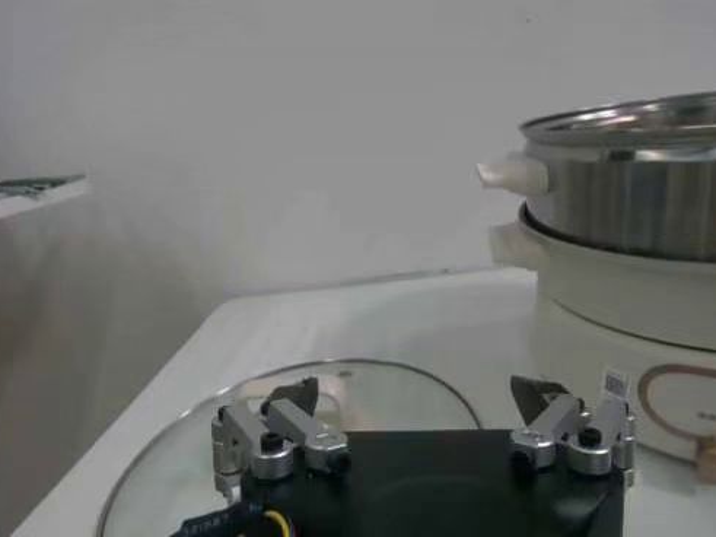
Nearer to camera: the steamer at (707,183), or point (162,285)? The steamer at (707,183)
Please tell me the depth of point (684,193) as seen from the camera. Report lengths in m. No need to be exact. 0.24 m
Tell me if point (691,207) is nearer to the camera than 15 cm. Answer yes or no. No
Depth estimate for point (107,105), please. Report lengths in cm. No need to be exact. 68 cm
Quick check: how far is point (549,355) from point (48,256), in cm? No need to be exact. 74 cm
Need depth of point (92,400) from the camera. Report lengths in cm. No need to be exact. 85 cm
